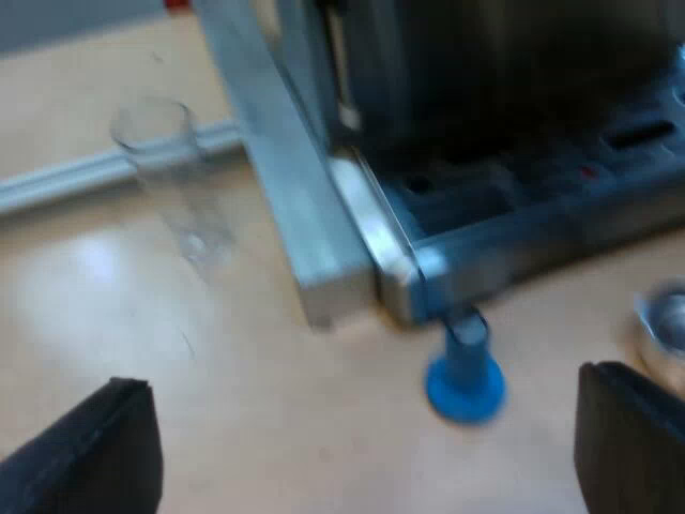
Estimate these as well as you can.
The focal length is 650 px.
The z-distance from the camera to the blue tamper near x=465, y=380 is 0.39 m.
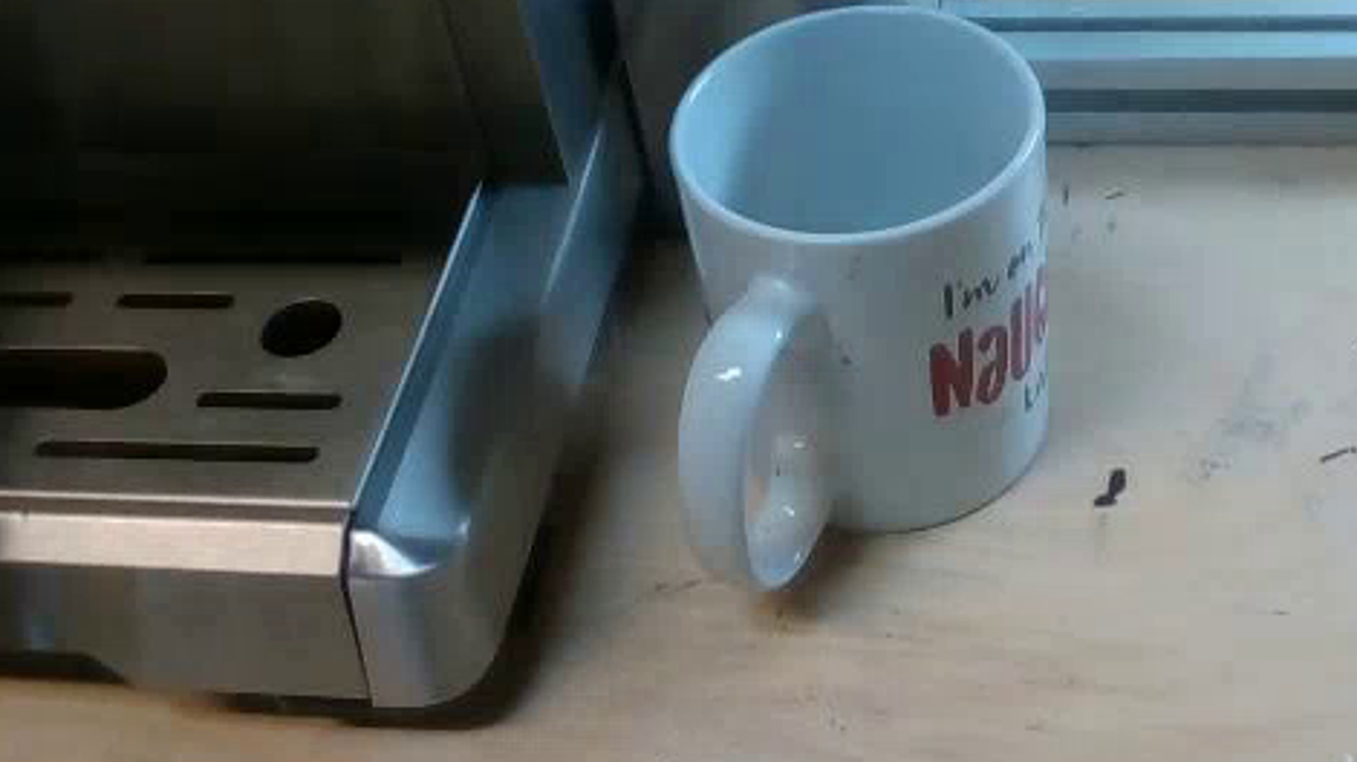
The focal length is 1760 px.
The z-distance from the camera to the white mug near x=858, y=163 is 0.43 m.
